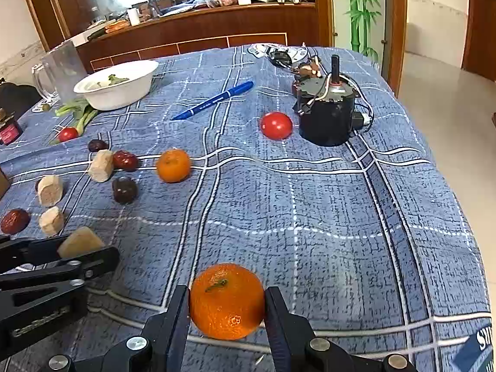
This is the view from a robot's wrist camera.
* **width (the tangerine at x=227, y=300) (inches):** 1.3
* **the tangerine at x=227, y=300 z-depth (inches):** 4.1
